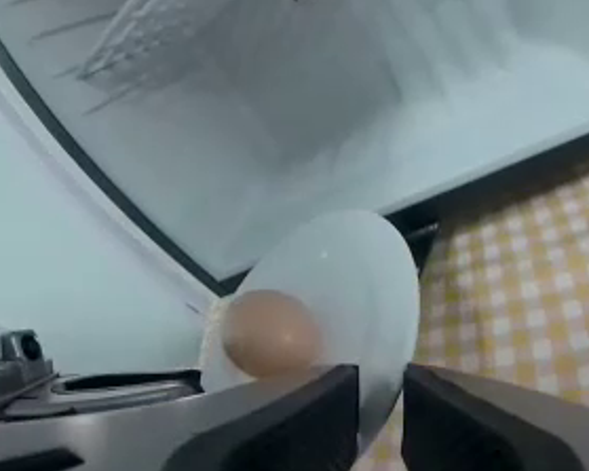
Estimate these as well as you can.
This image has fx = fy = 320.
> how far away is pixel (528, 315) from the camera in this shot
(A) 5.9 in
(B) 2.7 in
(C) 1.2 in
A
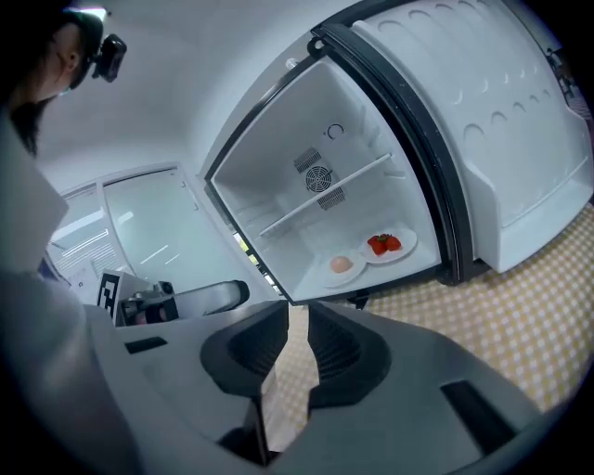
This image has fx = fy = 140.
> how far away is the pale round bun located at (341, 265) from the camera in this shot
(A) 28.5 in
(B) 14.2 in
B
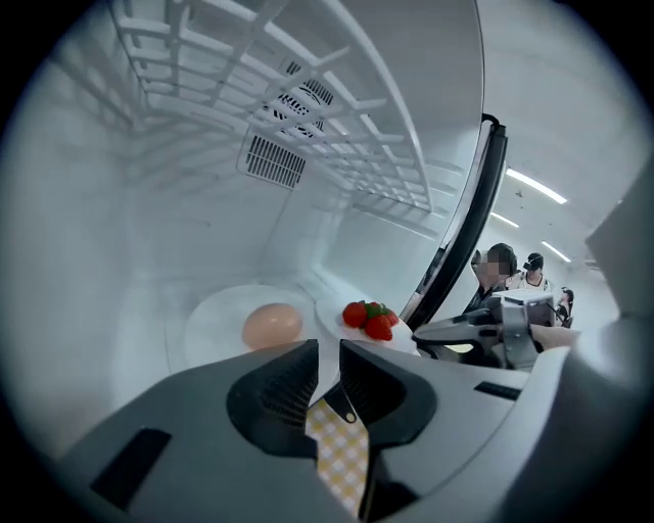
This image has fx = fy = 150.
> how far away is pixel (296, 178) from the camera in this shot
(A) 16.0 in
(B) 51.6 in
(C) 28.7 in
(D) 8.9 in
D
